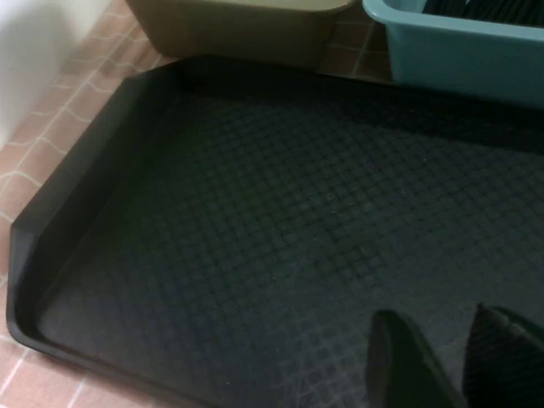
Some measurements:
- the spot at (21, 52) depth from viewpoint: 44.4 cm
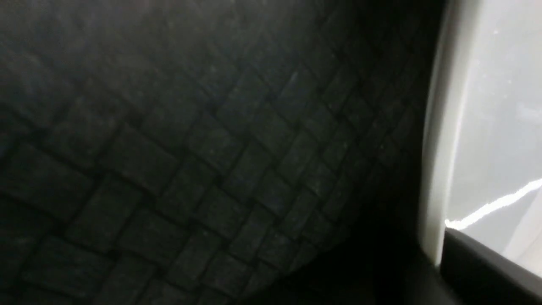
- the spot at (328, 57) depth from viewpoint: 9.8 cm
